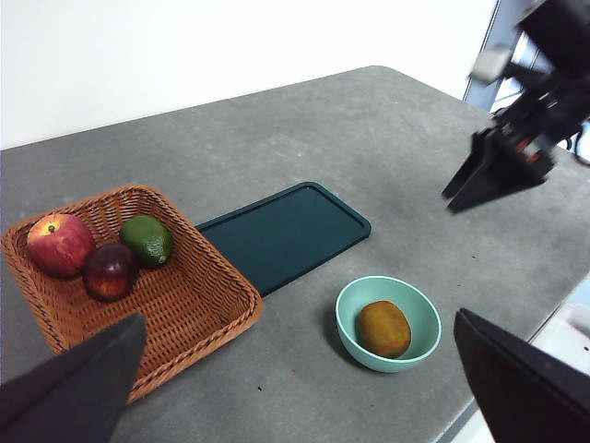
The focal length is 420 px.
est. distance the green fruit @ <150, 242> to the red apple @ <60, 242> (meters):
0.097
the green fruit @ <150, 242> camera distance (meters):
0.522
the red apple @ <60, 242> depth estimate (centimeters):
48.5
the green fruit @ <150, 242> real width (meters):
0.049
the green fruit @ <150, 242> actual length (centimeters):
7.4
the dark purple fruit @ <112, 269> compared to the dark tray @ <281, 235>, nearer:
dark purple fruit
